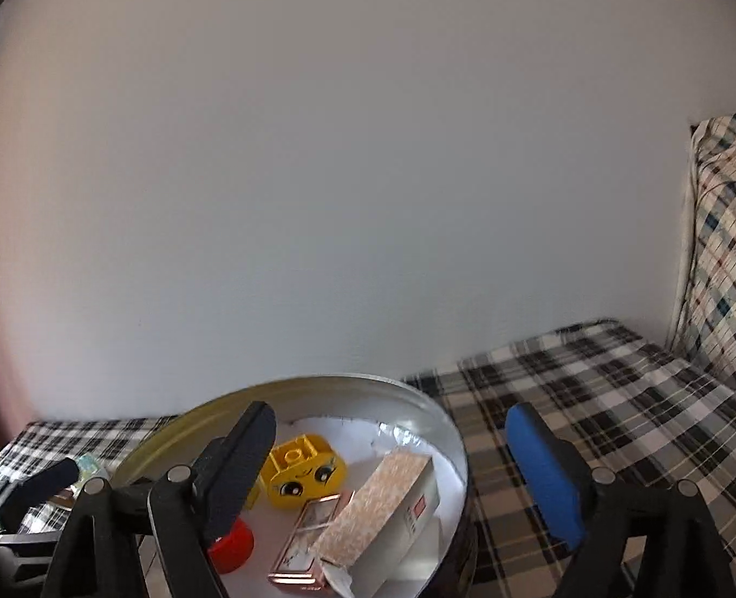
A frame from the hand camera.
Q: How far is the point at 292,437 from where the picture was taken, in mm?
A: Maybe 290 mm.
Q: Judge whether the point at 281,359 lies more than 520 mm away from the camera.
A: nope
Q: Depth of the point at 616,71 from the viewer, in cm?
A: Depth: 28.5 cm.
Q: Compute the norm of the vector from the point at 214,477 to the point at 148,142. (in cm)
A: Somewhere around 42.1 cm.
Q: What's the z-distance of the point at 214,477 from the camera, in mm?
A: Around 68 mm.
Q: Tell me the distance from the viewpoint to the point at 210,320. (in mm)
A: Approximately 373 mm.
